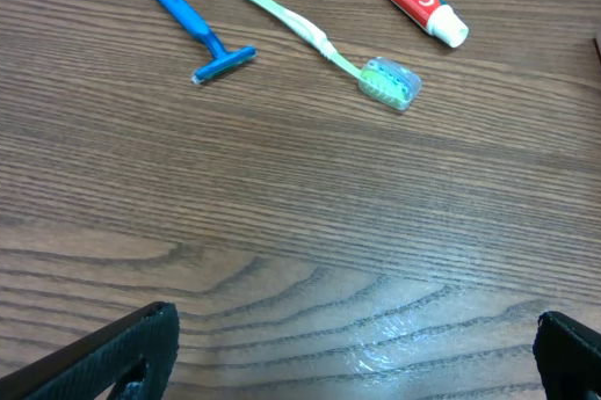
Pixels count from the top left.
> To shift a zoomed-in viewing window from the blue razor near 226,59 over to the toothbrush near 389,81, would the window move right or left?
Right.
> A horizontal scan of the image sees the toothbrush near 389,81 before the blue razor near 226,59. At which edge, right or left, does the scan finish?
Left.
